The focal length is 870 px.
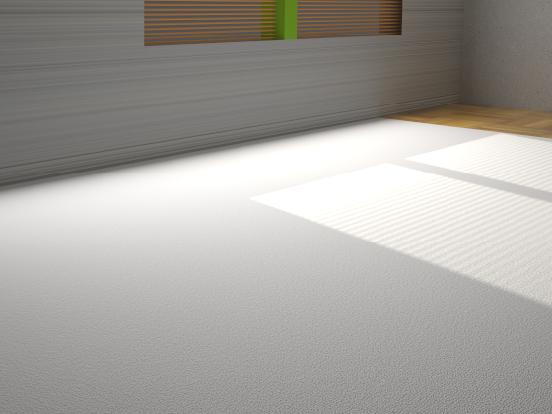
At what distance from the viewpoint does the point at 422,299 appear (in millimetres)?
2891

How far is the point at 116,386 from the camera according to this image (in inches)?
89.5

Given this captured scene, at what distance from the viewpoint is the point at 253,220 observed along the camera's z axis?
12.6 feet

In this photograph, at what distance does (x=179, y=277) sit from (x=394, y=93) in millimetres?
4380

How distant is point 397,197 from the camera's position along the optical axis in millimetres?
4275

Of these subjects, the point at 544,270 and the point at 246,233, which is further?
the point at 246,233

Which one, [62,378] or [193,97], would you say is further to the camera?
[193,97]

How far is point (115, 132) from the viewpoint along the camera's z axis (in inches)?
194

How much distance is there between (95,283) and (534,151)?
3.46 metres

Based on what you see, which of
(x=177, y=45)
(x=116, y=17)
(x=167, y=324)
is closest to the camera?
(x=167, y=324)

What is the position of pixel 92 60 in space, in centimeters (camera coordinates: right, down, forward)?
(-100, -79, 471)

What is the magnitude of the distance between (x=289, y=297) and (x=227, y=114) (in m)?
2.86

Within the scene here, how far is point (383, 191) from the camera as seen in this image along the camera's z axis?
4.40 metres

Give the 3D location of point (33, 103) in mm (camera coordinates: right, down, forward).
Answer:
(-1240, -531, 4473)

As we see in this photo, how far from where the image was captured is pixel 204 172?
4828 mm

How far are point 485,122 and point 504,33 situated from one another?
1260mm

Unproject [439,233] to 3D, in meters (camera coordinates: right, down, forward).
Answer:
(0.68, 0.11, 3.66)

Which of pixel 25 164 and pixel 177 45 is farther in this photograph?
pixel 177 45

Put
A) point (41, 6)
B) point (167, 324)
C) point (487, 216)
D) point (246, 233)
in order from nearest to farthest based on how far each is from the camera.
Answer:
point (167, 324) → point (246, 233) → point (487, 216) → point (41, 6)

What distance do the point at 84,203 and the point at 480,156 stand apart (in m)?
2.52

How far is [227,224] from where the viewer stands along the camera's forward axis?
3773 millimetres

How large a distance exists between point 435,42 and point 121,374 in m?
5.76

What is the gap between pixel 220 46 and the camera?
17.9 feet
